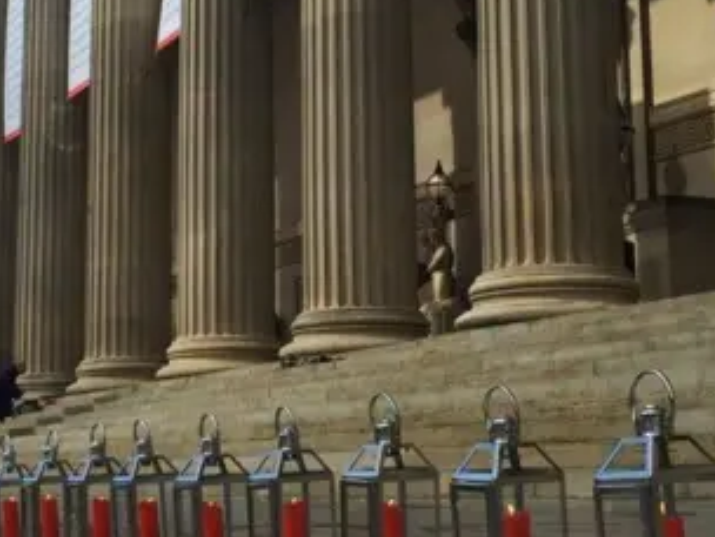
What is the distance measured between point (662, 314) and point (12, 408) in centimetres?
1763

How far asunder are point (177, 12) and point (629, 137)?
6.86 m

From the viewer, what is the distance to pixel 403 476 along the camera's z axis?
5.43m

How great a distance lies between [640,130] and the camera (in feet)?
72.8

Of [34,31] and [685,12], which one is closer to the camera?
[685,12]

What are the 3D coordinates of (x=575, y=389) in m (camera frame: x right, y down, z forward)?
(1.47, 0.81, 10.36)

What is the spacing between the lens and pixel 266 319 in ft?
67.5

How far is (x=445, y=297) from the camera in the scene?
75.5ft

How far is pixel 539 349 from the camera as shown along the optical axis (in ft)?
41.1

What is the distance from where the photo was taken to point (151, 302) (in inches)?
937

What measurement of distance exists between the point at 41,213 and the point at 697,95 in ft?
39.0

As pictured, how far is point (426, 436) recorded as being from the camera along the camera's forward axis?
37.9 feet

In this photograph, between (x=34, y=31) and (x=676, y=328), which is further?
(x=34, y=31)

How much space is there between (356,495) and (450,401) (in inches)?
111

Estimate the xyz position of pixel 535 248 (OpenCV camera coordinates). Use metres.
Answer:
(1.63, -0.18, 14.09)

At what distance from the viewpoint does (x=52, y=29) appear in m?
27.7

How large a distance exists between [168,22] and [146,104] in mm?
1643

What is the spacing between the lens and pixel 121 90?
940 inches

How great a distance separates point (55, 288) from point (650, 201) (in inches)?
454

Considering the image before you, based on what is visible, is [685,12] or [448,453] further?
[685,12]

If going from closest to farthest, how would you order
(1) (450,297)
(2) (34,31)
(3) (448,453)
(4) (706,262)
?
(3) (448,453) < (4) (706,262) < (1) (450,297) < (2) (34,31)

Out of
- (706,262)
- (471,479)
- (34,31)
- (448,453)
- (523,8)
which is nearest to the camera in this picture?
(471,479)

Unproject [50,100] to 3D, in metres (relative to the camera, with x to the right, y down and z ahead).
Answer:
(-5.54, -3.04, 27.55)
